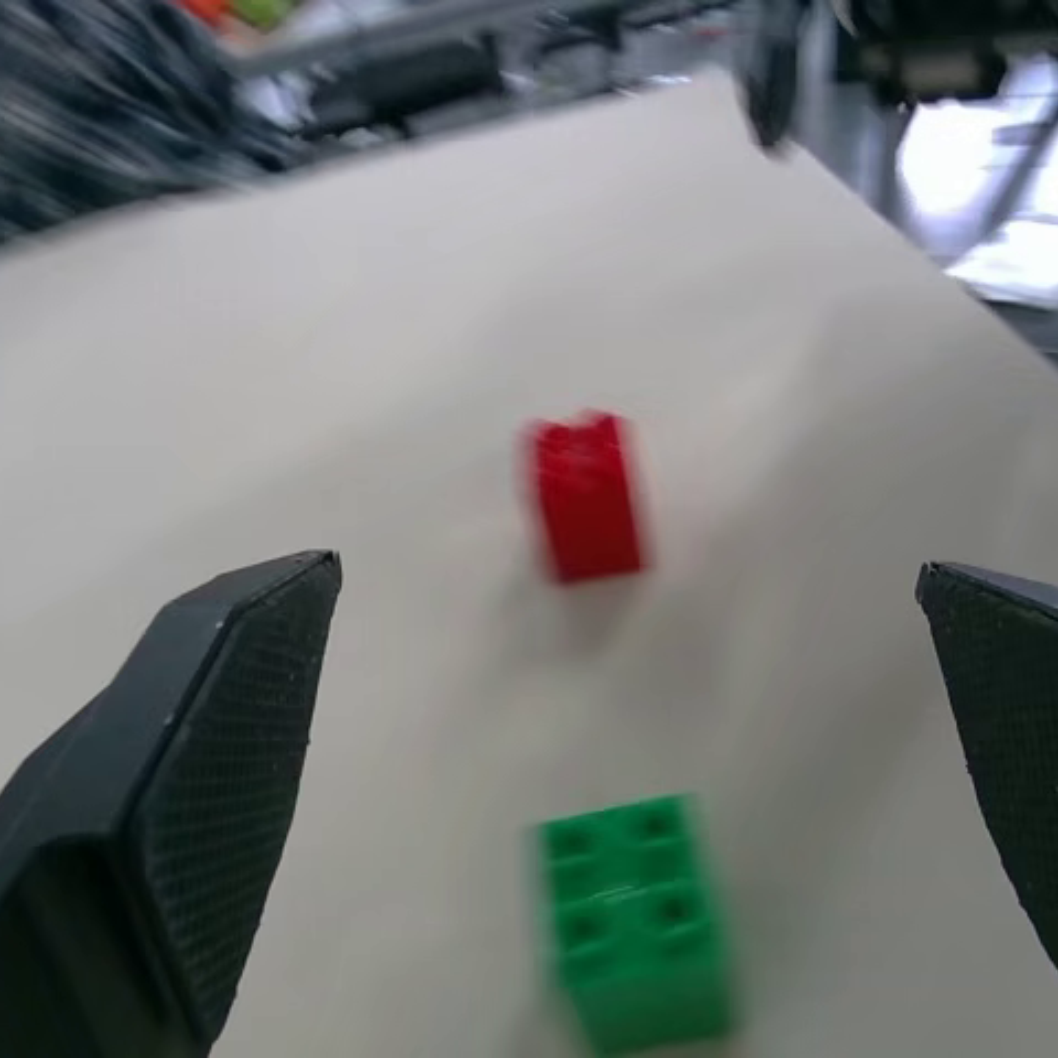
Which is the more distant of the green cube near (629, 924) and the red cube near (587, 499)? The red cube
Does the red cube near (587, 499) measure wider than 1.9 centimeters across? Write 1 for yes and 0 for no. 1
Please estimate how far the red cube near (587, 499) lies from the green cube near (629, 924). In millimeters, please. Roughly 133 millimeters
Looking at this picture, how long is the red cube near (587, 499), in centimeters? Roughly 5.0 centimeters
